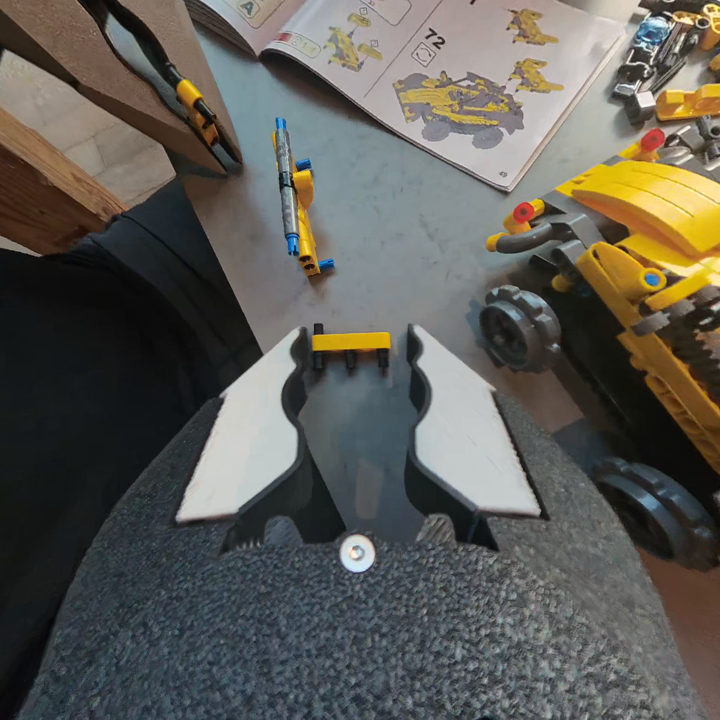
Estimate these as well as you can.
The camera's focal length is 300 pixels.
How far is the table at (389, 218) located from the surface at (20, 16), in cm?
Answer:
16.7
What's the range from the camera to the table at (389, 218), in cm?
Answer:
16.7
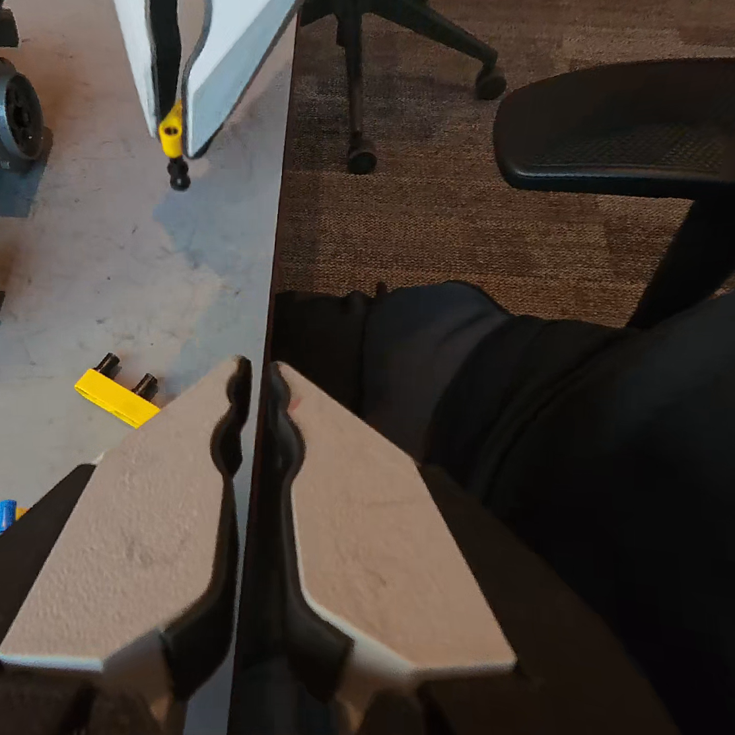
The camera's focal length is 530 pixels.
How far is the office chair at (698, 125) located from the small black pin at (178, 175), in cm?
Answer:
28.3
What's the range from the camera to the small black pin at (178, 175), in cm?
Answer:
18.3
